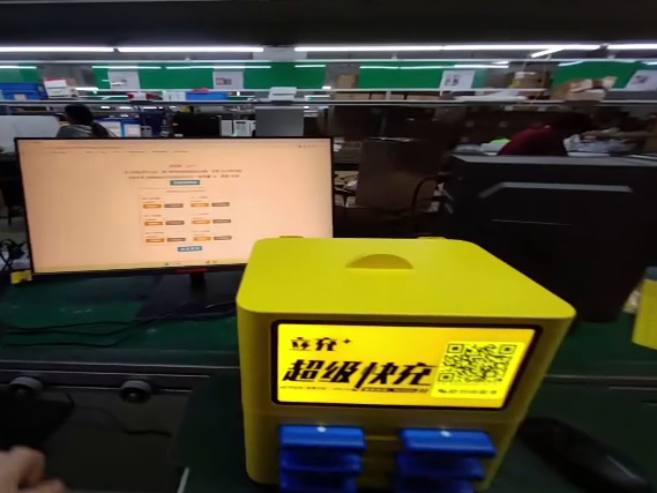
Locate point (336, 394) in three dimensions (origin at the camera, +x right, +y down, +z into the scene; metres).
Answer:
(0.003, 0.155, 0.299)

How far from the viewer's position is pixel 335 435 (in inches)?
12.42

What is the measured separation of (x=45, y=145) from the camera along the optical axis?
0.536m

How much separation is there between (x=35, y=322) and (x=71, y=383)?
170 mm

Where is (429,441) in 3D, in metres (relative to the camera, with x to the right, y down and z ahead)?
(0.079, 0.211, 0.324)

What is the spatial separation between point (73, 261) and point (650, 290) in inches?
45.97

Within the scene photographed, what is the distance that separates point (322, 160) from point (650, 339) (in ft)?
2.300

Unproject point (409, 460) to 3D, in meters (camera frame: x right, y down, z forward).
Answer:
(0.064, 0.238, 0.331)

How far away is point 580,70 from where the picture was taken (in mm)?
3652

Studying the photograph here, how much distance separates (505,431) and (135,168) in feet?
2.174

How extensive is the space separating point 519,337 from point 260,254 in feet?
0.730

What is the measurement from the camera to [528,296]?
297 millimetres

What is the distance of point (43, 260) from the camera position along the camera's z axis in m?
0.581

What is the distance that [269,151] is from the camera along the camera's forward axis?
641 millimetres

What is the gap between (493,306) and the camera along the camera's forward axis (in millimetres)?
277

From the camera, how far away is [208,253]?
64.6cm

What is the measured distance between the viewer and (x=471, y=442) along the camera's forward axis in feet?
1.076

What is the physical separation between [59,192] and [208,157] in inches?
10.51
